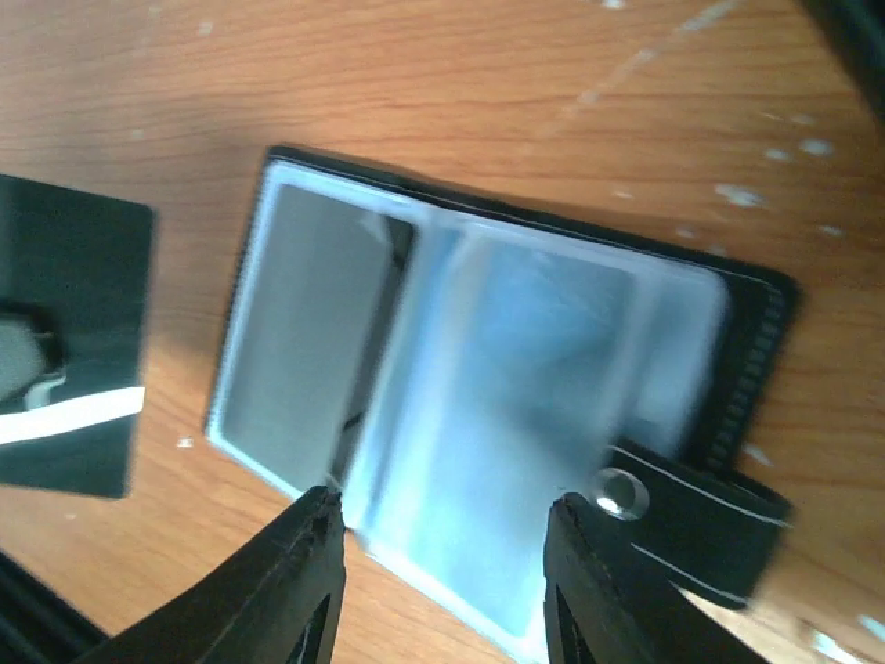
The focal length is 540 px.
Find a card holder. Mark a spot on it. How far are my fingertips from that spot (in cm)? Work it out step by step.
Where the fingertips would meet: at (450, 513), depth ≈ 9.6 cm
Card holder: at (444, 353), depth ≈ 13.3 cm
Ahead = object depth - fingertip depth = 13.3 - 9.6 = 3.7 cm
Right of the fingertips ≈ -0.1 cm
Down from the fingertips ≈ -2.7 cm
Total distance = √(ahead² + right² + down²) = √(3.7² + (-0.1)² + (-2.7)²) = 4.6 cm
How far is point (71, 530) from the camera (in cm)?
24.8
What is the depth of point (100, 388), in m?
0.147
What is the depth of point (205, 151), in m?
0.201
